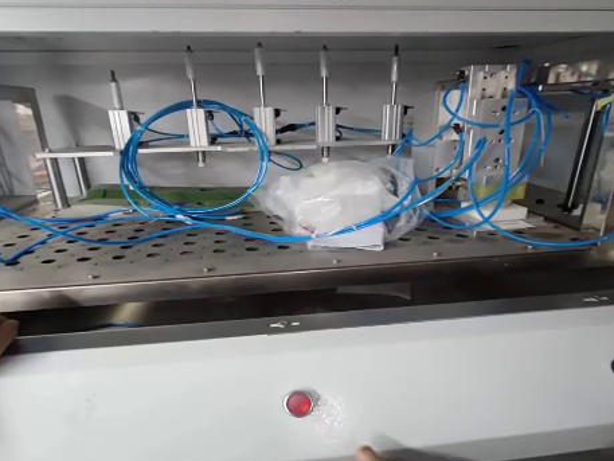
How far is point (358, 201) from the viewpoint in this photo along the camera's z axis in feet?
2.30

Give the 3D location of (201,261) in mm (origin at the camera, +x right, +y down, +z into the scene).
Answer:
(-156, 61, 623)

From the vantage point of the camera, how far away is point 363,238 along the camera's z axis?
25.65 inches

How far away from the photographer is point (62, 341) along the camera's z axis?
53.1 centimetres

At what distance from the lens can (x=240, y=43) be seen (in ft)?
2.71

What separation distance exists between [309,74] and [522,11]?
65.8 centimetres

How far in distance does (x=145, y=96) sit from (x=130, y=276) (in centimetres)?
117.8

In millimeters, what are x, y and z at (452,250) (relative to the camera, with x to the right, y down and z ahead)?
(224, 40, 666)

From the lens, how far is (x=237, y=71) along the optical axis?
3.089 ft

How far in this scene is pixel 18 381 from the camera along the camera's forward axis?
0.41 m

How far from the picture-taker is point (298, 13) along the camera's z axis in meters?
0.59

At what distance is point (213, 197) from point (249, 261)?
418mm

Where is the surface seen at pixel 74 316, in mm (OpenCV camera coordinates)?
(-585, 286, 1061)

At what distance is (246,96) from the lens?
1017mm

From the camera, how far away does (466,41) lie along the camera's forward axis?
41.95 inches
